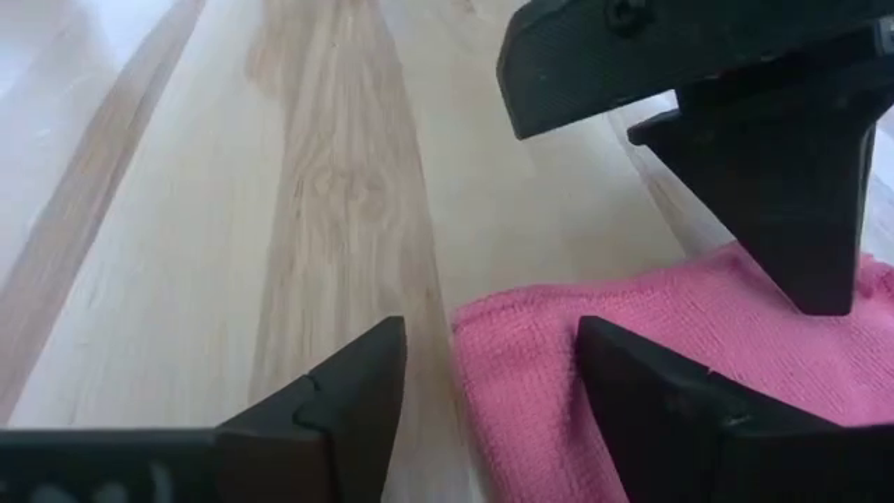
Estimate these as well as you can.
From the tips of the fingers, how far forward along the approach axis is the pink towel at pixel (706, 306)? I need it in millimeters. A rough figure will do. Digits only.
23
side-to-side offset of the pink towel from fingertips
I need it in millimeters. A rough figure will do. Digits only. Use signs: + is left.
-65
